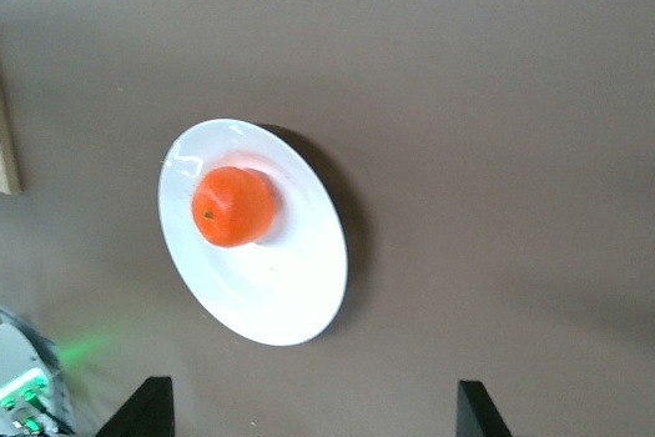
the orange approach depth from the gripper tips: 10.2 inches.
the white plate seen at (275, 289) from gripper fingertips: 13.2 inches.
the orange vert. offset from the tool axis, wrist cam: 1.8 inches up.
fingertip-to-orange lateral offset: 3.5 inches to the left.
